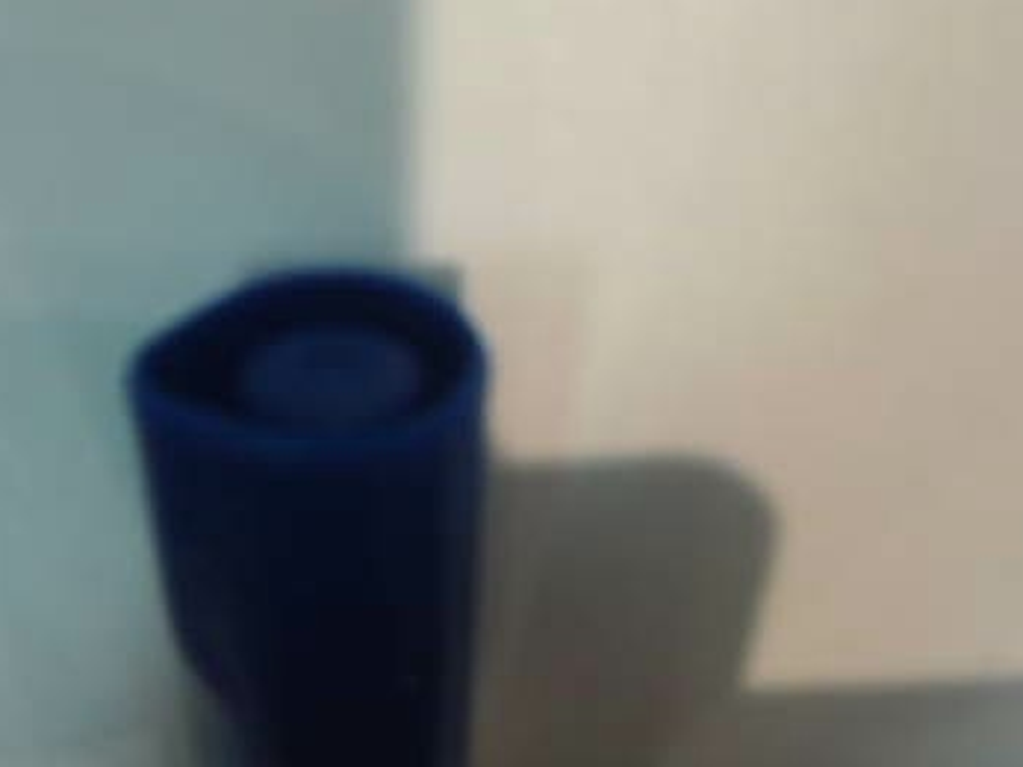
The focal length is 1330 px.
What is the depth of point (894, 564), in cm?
8.6
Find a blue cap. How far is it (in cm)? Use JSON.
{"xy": [311, 411], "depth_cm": 7.0}
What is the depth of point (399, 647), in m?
0.08
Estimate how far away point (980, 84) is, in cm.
6.5
